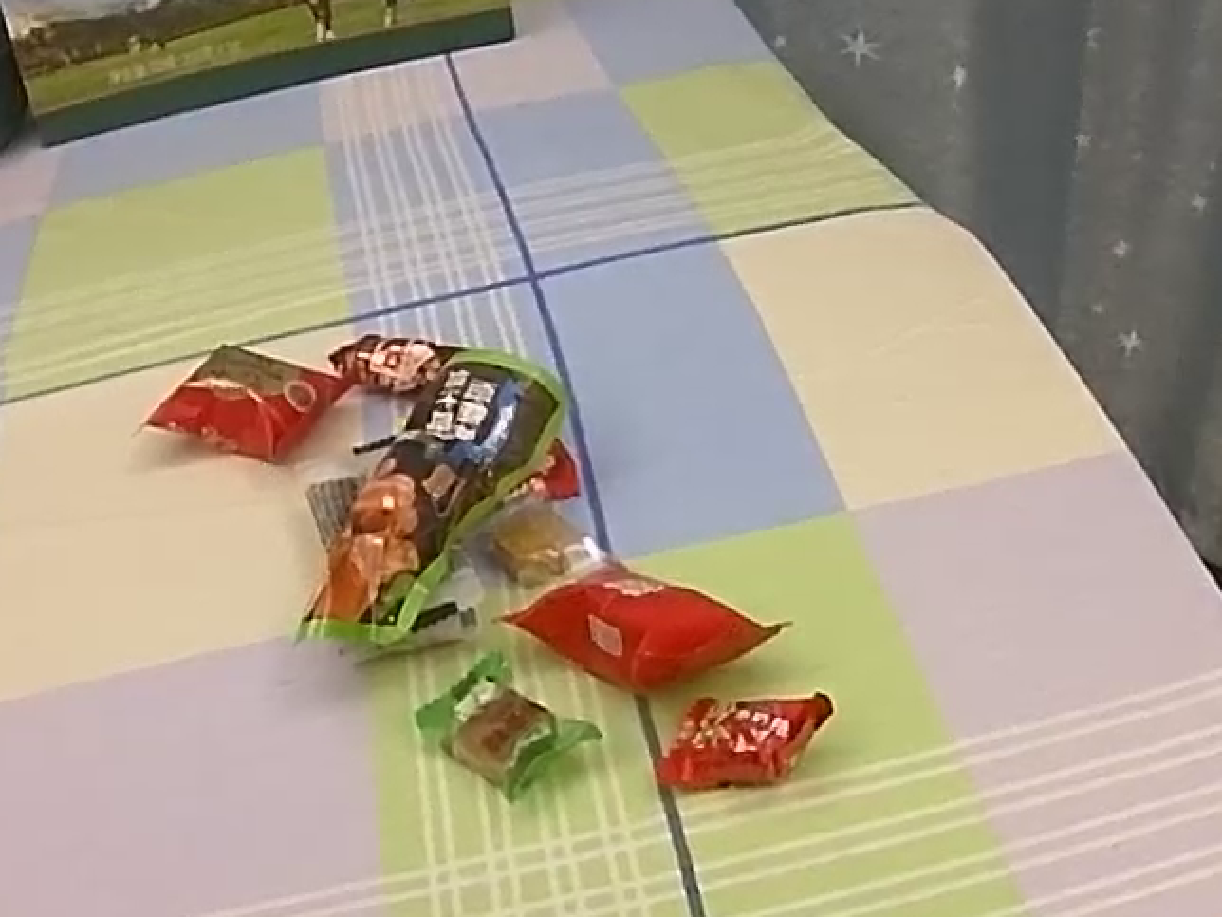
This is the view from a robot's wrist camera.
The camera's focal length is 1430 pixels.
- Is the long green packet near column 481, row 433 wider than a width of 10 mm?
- Yes
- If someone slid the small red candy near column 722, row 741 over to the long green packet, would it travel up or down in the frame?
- Up
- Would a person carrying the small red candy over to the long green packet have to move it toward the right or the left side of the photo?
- Left
